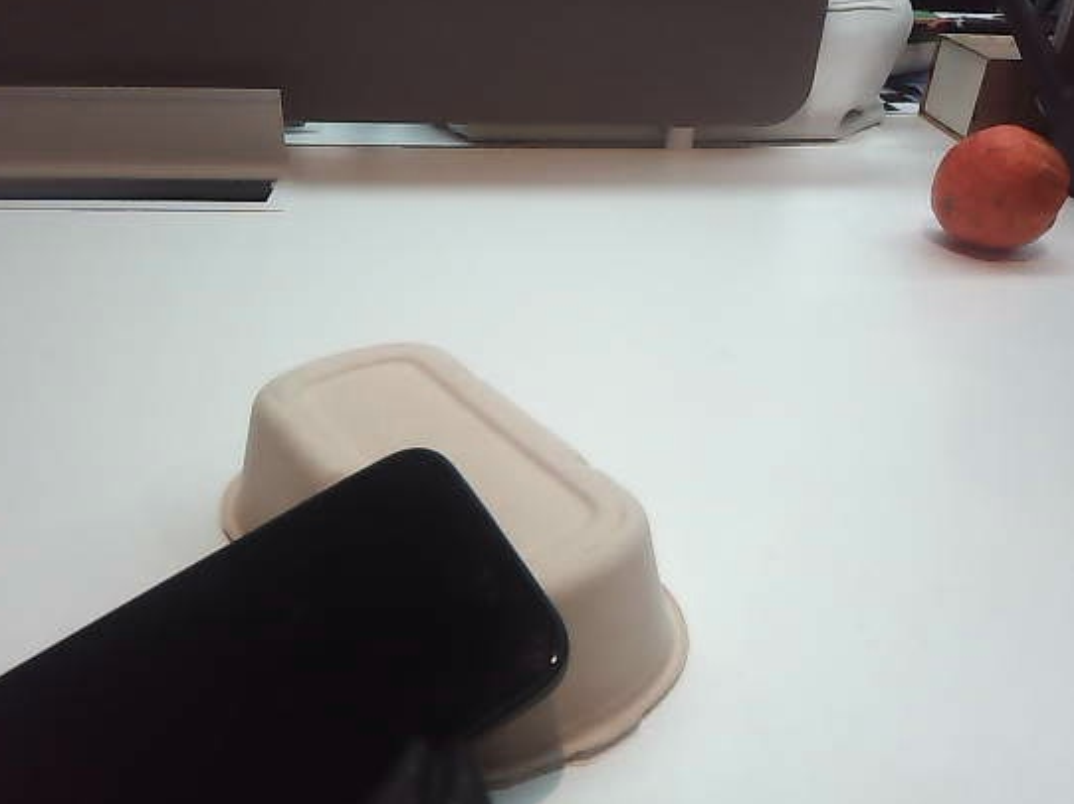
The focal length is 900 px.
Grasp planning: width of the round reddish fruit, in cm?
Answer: 7.6 cm
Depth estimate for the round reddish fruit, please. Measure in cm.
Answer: 56.4 cm
